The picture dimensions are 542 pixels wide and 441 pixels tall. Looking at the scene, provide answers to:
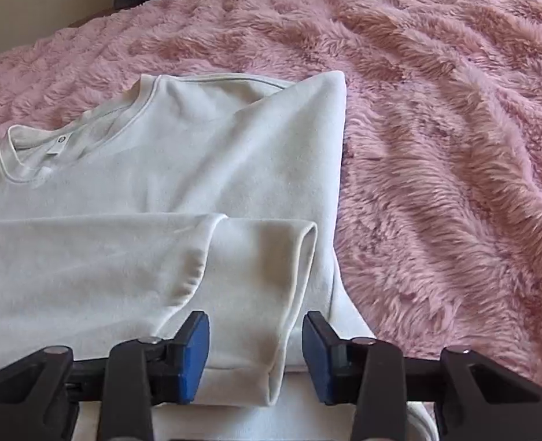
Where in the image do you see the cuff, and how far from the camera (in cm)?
[290,312], 16.8 cm

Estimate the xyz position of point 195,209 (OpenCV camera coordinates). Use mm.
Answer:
(-44, -7, 250)

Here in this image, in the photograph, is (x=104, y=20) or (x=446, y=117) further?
(x=104, y=20)

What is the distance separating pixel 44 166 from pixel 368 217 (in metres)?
0.280

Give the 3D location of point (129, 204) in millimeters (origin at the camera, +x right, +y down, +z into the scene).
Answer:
(-91, -11, 268)

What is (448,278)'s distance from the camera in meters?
0.186

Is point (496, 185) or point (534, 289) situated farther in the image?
point (496, 185)

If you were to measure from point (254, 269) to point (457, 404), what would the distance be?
0.442 ft

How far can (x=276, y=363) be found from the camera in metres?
0.154

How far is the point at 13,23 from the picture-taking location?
4.823 feet

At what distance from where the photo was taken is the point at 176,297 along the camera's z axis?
193 millimetres

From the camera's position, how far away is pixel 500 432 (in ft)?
0.181

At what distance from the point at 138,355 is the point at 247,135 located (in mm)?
214

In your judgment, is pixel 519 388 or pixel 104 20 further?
pixel 104 20

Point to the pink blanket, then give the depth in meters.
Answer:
[509,110], 0.248 meters

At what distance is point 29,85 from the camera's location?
0.559 metres

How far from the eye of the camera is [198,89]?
1.157 ft

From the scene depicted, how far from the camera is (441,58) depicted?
30.8cm

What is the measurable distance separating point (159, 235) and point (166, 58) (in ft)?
0.993
